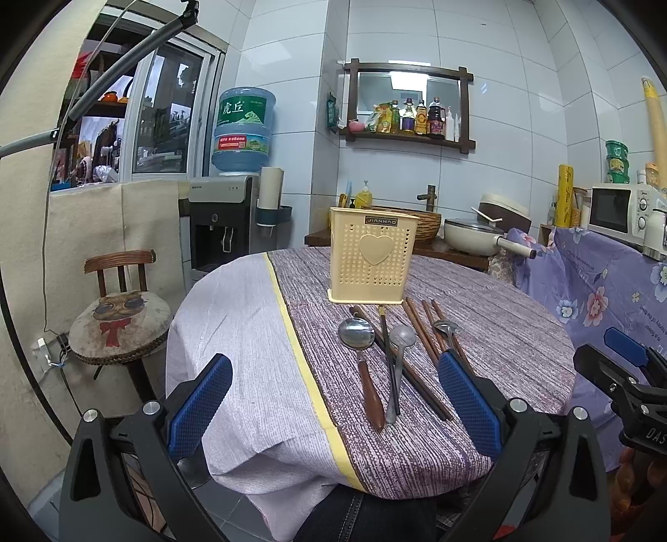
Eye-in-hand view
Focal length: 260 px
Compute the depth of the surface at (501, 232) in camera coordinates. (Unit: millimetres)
881 mm
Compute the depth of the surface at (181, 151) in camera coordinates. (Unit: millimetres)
911 mm
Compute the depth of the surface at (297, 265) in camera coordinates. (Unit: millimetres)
608 mm
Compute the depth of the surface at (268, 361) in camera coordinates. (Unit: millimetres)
261 mm
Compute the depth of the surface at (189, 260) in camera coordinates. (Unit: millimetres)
1033 mm
